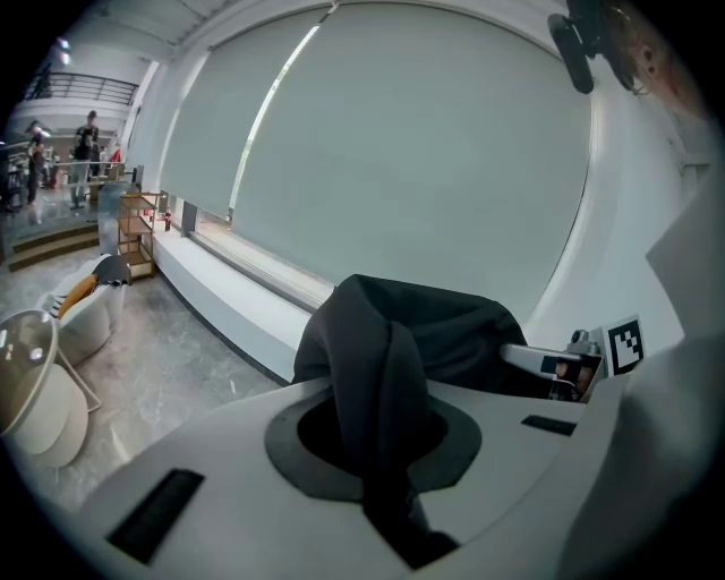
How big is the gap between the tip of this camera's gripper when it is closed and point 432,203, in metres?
0.697

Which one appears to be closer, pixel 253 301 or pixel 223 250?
pixel 253 301

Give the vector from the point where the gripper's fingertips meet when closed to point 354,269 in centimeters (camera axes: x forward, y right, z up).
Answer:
(66.9, -4.8, 14.1)

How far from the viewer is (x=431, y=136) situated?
53.4 cm

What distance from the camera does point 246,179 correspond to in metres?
0.782

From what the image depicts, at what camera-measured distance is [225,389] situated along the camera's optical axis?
2.355 feet

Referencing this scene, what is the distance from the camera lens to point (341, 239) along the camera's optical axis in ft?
2.473

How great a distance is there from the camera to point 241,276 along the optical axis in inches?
41.63

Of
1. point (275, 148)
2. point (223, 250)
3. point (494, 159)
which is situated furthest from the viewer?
point (223, 250)

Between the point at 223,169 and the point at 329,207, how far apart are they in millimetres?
874

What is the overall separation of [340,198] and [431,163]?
0.409m

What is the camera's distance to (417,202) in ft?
2.068

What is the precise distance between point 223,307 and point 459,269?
1226 mm

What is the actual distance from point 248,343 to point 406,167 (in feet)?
3.909

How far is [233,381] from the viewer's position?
78.1 cm

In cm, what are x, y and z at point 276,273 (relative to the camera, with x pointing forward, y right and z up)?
(120.6, -64.7, 10.9)

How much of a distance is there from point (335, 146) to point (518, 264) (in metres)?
0.960

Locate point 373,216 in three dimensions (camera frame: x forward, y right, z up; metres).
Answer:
(0.691, 0.044, 0.302)

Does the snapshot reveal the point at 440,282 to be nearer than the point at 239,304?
Yes

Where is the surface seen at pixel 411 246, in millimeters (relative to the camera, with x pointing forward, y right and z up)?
(687, 205, 174)

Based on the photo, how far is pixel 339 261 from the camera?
30.91 inches

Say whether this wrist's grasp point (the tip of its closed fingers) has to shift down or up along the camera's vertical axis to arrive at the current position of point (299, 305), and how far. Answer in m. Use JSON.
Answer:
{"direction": "down", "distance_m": 0.056}

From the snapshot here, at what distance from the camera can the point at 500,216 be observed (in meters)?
0.558

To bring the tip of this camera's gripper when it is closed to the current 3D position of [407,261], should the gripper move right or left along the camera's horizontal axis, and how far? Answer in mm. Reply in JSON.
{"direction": "right", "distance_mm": 181}

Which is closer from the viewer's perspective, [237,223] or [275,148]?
[275,148]

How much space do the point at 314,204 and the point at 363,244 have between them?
30.2cm

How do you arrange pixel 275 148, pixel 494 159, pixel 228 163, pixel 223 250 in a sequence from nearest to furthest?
1. pixel 494 159
2. pixel 275 148
3. pixel 228 163
4. pixel 223 250
